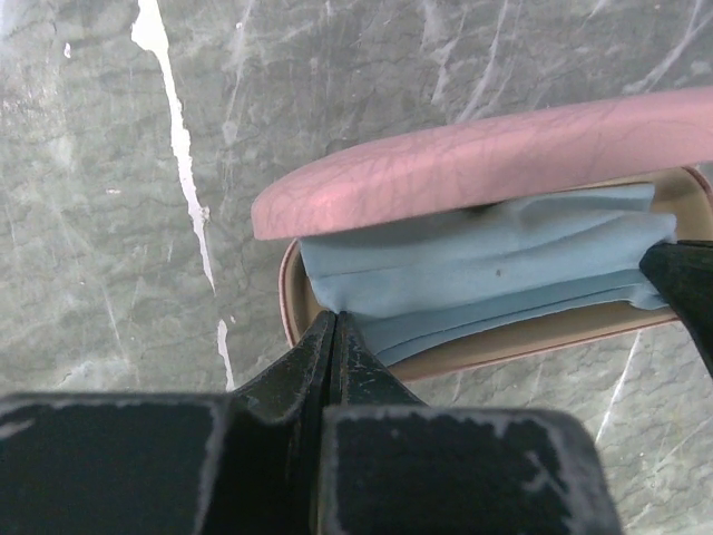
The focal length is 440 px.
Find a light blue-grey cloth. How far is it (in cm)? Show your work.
Position in the image: (429, 281)
Edge pixels: (323, 305), (653, 244)
Apparent size = √((653 − 323)² + (305 − 244)²) = 336 px
True size ≈ 12.0 cm
Depth = focal length × true size ÷ apparent size = 440 × 12.0 ÷ 336 = 15.7 cm
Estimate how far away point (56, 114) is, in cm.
13.9
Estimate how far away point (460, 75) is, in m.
0.156
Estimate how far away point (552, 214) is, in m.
0.153
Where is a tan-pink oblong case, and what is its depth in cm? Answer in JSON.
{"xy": [647, 138], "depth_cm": 8.6}
